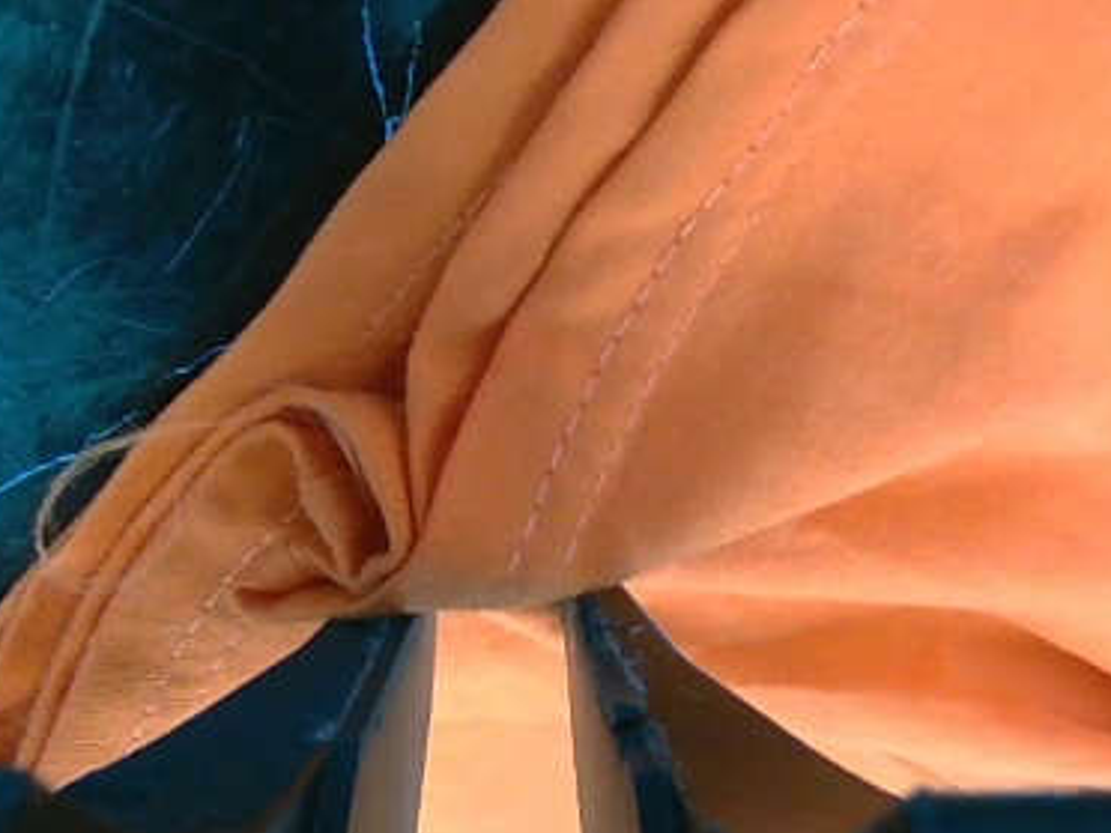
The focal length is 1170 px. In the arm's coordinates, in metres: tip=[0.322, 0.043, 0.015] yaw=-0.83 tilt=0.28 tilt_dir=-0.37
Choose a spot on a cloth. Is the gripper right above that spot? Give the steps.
Cloth: at (912, 261)
Spot straight below the gripper: (494, 588)
Error right in the image ~ 0.045 m
Error up in the image ~ 0.044 m
Image right, in the arm's axes = (cos(yaw), sin(yaw)) = (cos(-0.83), sin(-0.83)) = (0.675, -0.738)
Image up, in the arm's axes = (-sin(yaw), cos(yaw)) = (0.738, 0.675)
Move = error right * image right + error up * image up = 0.045 * (0.675, -0.738) + 0.044 * (0.738, 0.675) = (0.063, -0.004) m
Target = tip + move = (0.322, 0.043) + (0.063, -0.004) = (0.385, 0.039) m
Length of the move = sqrt(0.063**2 + (-0.004)**2) = 0.063 m
Lined up (within 0.02 m)? 0.063 >= 0.02, so no
